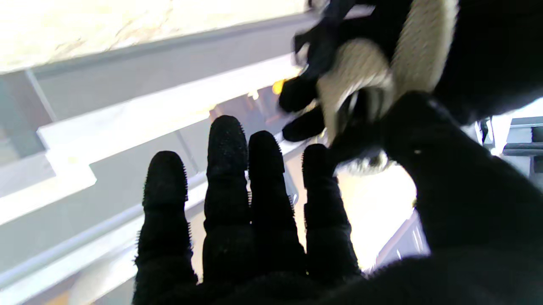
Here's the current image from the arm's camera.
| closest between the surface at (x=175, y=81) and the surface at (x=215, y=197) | The surface at (x=215, y=197). |
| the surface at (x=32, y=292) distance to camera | 0.293 meters. |
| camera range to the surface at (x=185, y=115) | 0.413 meters. |
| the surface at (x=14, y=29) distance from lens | 0.228 meters. |
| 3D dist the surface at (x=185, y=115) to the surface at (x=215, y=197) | 0.358 meters. |
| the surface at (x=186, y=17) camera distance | 0.353 meters. |
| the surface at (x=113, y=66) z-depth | 0.369 meters. |
